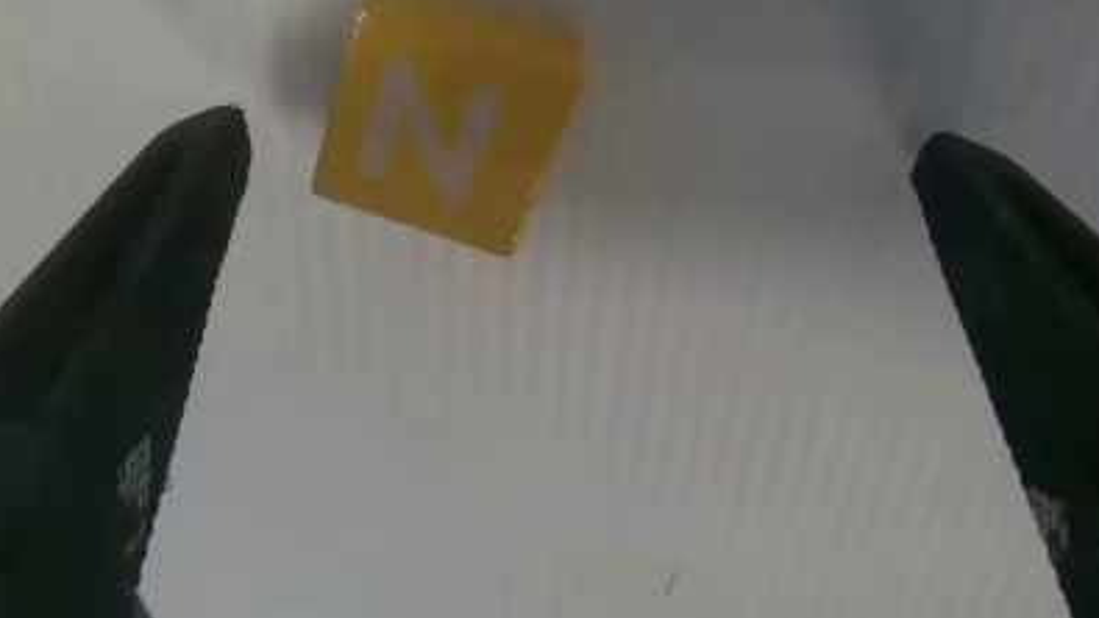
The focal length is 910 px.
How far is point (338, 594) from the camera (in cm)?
18.7
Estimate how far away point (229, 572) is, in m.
0.19
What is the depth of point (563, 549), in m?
0.17
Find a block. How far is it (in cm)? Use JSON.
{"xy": [466, 73], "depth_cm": 11.1}
